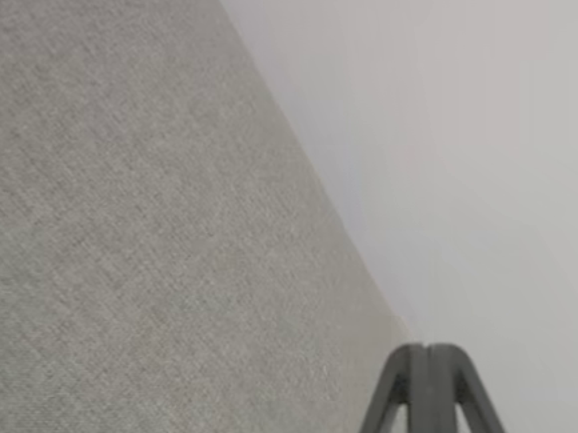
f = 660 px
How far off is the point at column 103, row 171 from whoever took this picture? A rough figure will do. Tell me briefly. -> Estimated at 255 millimetres.
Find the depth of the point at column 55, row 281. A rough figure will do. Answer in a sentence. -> The camera is 218 millimetres from the point at column 55, row 281.
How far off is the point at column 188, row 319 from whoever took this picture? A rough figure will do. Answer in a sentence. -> I'd say 259 millimetres.
